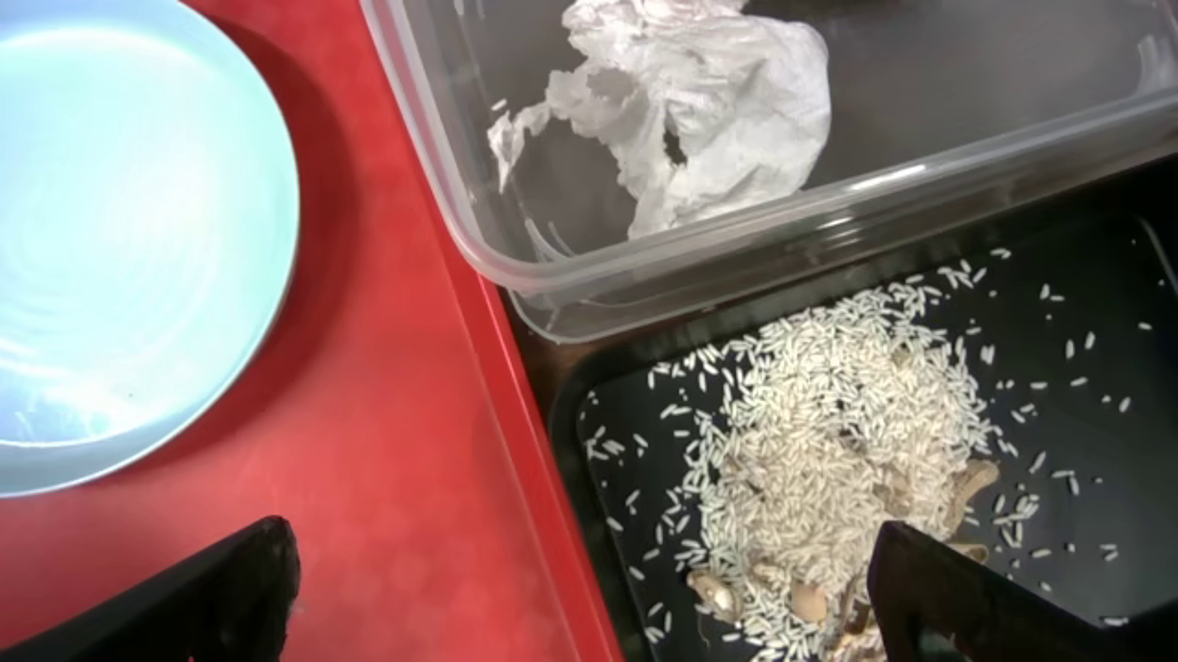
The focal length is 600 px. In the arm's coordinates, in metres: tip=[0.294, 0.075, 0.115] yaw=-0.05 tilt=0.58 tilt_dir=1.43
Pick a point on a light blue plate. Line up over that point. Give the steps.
Light blue plate: at (150, 177)
Going straight down, the gripper lands at: (565, 478)
Offset right in the image: about -0.158 m
Offset up in the image: about 0.108 m
Image right, in the arm's axes = (cos(yaw), sin(yaw)) = (cos(-0.05), sin(-0.05)) = (0.999, -0.050)
Image up, in the arm's axes = (-sin(yaw), cos(yaw)) = (0.050, 0.999)
Move = offset right * image right + offset up * image up = -0.158 * (0.999, -0.050) + 0.108 * (0.050, 0.999) = (-0.152, 0.116) m
New position = tip + move = (0.294, 0.075) + (-0.152, 0.116) = (0.142, 0.191) m
Length of the move = sqrt((-0.152)^2 + 0.116^2) = 0.191 m
Already lined up (within 0.02 m)? 0.191 >= 0.02, so no
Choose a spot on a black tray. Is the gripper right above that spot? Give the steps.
Black tray: at (1090, 239)
Going straight down, the gripper lands at: (565, 478)
Offset right in the image: about 0.210 m
Offset up in the image: about 0.093 m
Image right, in the arm's axes = (cos(yaw), sin(yaw)) = (cos(-0.05), sin(-0.05)) = (0.999, -0.050)
Image up, in the arm's axes = (-sin(yaw), cos(yaw)) = (0.050, 0.999)
Move = offset right * image right + offset up * image up = 0.210 * (0.999, -0.050) + 0.093 * (0.050, 0.999) = (0.214, 0.082) m
New position = tip + move = (0.294, 0.075) + (0.214, 0.082) = (0.508, 0.157) m
Length of the move = sqrt(0.214^2 + 0.082^2) = 0.229 m
Lined up (within 0.02 m)? 0.229 >= 0.02, so no
